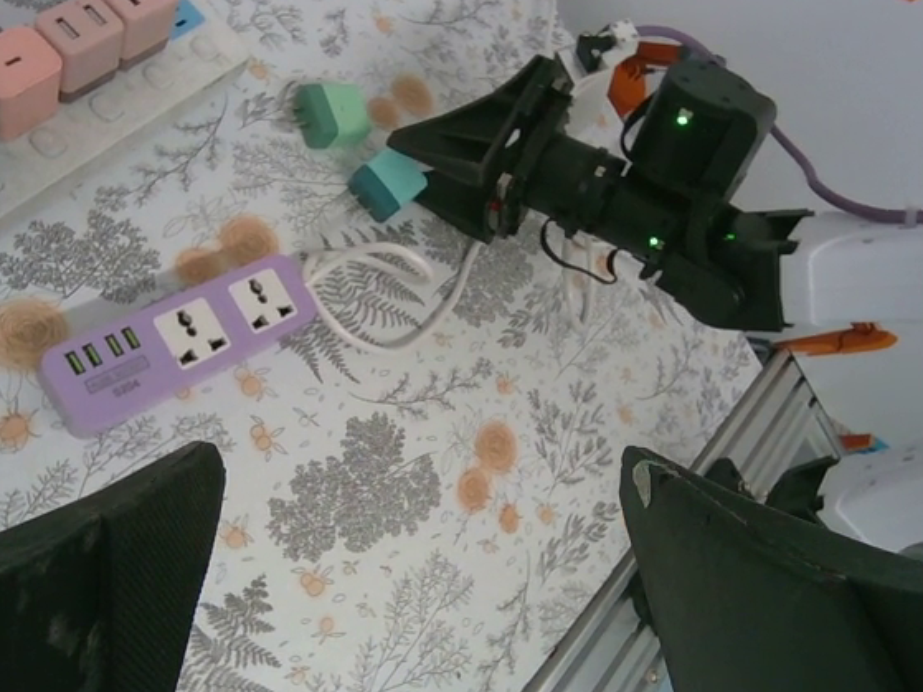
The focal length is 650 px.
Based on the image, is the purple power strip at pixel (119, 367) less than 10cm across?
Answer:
Yes.
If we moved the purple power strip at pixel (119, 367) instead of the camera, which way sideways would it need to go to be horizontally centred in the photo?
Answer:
right
